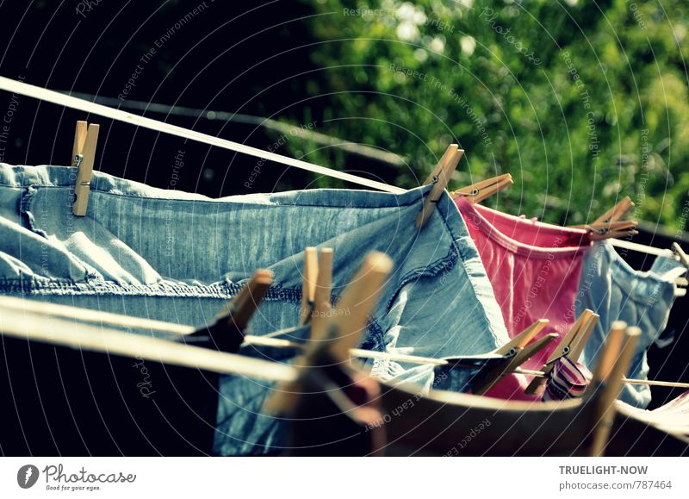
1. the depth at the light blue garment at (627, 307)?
The depth is 143.6cm.
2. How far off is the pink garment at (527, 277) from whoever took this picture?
Around 136.1cm.
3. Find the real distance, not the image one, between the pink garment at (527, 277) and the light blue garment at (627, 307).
15.1cm or so.
